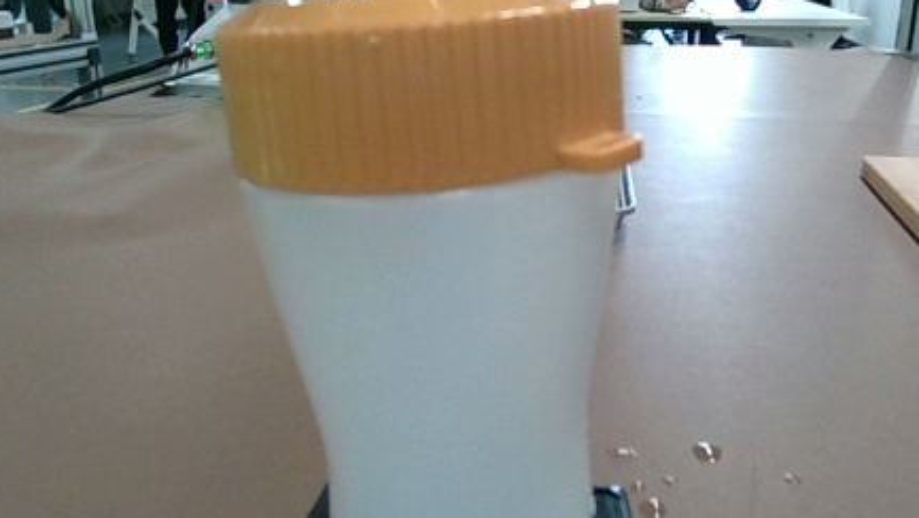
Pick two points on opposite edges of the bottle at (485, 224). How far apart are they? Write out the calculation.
Physical size ≈ 4.8 cm
Edges: (264, 262), (614, 202)
Apparent size = √((614 - 264)² + (262 - 202)²) = 355 px
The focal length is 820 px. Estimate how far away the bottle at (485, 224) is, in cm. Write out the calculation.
Distance = focal length · physical size / apparent size = 820 · 4.8 / 355 = 11.1 cm
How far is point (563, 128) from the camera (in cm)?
10.1
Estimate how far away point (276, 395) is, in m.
0.340
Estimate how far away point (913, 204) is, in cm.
55.9
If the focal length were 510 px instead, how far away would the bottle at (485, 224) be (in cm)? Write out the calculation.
Distance = focal length · physical size / apparent size = 510 · 4.8 / 355 = 6.9 cm
